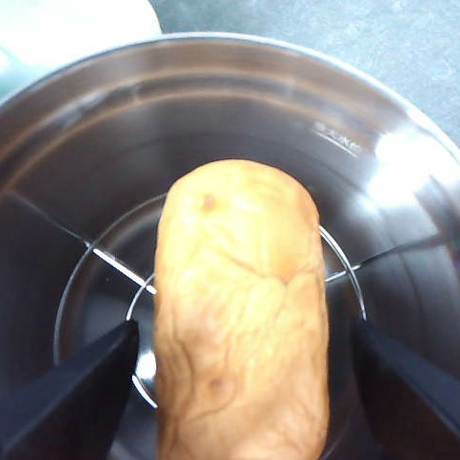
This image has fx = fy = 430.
Teleop here — fingers closer to the steel-lined steamer or the orange-brown potato?
orange-brown potato
